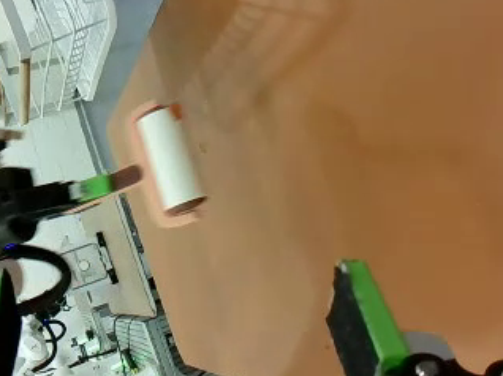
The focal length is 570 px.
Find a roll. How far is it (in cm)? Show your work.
Pixel: (179, 191)
Endpoints: (152, 111), (186, 210)
Size in pixels = √((186 − 152)² + (210 − 111)²) = 105 px
True size ≈ 11.3 cm
Distance = focal length × true size / size in pixels = 570 × 11.3 / 105 = 61.3 cm
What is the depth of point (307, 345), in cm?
68.7
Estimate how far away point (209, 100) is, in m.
0.817
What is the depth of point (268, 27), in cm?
59.9
